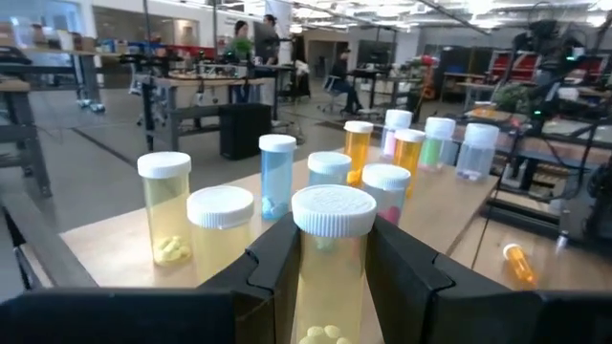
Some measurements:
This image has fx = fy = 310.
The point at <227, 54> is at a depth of 3.72 m.
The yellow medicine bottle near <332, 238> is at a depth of 0.09 m.
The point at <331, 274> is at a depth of 0.09 m.
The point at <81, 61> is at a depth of 3.63 m.
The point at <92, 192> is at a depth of 2.33 m.
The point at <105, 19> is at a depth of 3.74 m.
